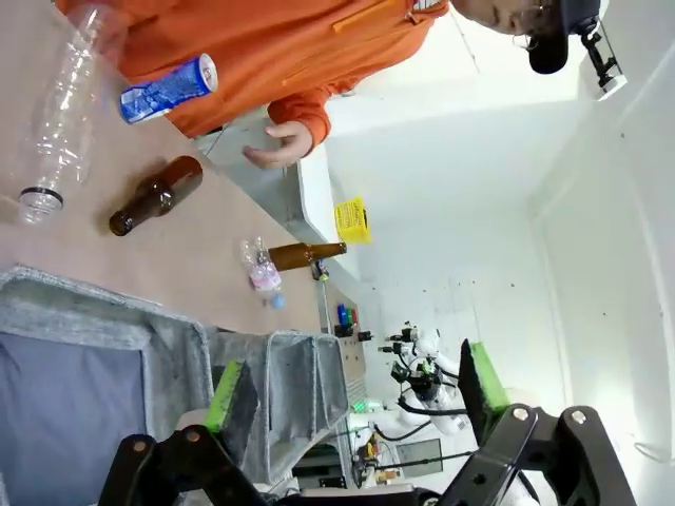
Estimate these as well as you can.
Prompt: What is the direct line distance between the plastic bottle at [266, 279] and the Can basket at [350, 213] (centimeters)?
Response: Approximately 170.0 cm.

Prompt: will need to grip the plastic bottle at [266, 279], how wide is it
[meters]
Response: 0.055 m, roughly.

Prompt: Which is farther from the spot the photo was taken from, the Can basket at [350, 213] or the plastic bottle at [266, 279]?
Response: It would be the Can basket.

